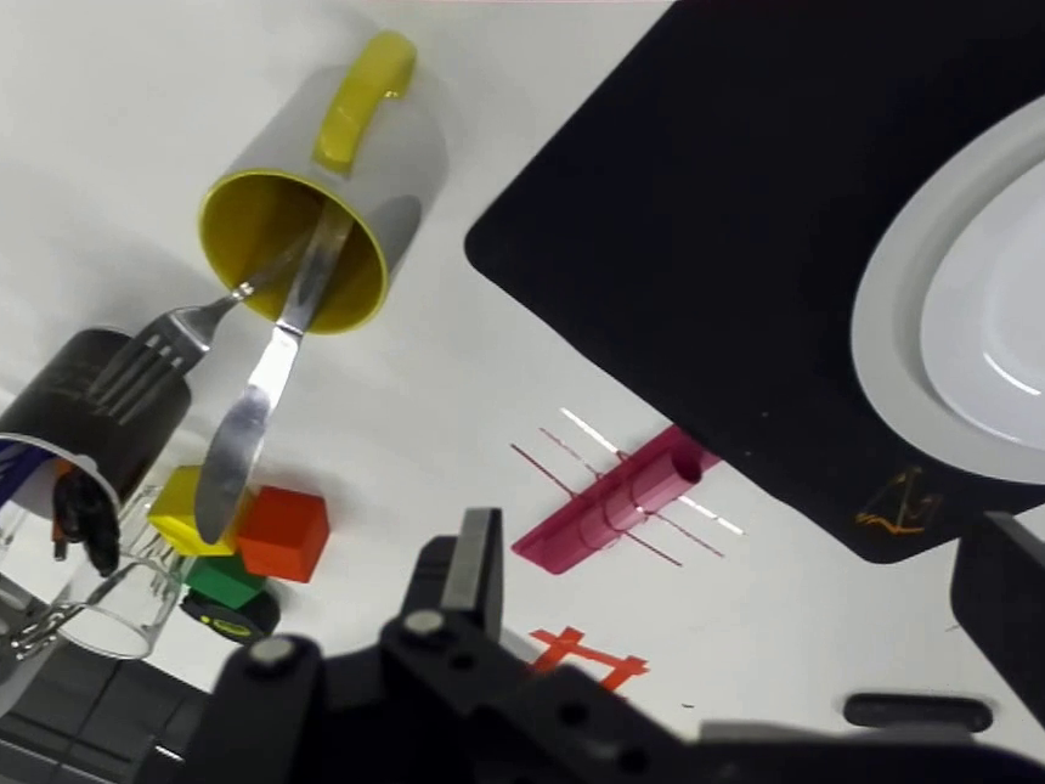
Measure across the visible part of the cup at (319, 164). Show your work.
Physical size: about 7.4 cm
Endpoints: (260, 133), (421, 218)
Apparent size = sqrt((421 - 260)^2 + (218 - 133)^2) = 182 px
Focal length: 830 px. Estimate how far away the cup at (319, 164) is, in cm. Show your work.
Distance = focal length * physical size / apparent size = 830 * 7.4 / 182 = 33.7 cm
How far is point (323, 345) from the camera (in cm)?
51.9
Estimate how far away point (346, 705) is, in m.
0.11
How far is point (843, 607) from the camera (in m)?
0.63
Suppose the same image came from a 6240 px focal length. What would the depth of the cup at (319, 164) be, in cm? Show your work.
Distance = focal length * physical size / apparent size = 6240 * 7.4 / 182 = 253.7 cm
